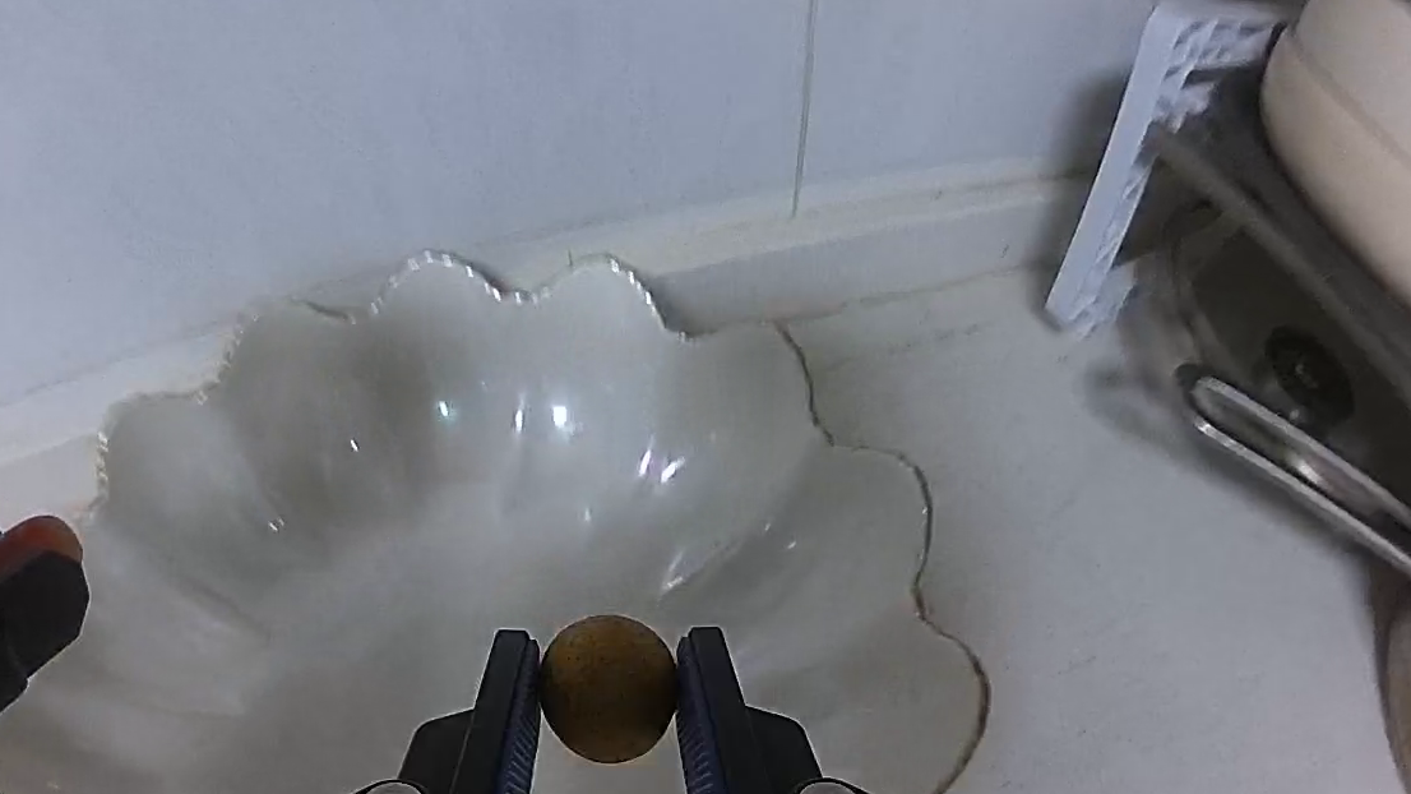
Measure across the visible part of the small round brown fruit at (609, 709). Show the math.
True span ≈ 2.3 cm
Edge pixels: (609, 614), (609, 764)
Span in the image = 764 − 614 = 150 px
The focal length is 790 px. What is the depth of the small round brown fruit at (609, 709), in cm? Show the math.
Depth = focal length × true span / span in the image = 790 × 2.3 / 150 = 12.1 cm
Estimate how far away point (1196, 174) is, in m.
0.211
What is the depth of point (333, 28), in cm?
20.5
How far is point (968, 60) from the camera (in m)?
0.270
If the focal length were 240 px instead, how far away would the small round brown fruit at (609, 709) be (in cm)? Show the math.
Depth = focal length × true span / span in the image = 240 × 2.3 / 150 = 3.7 cm
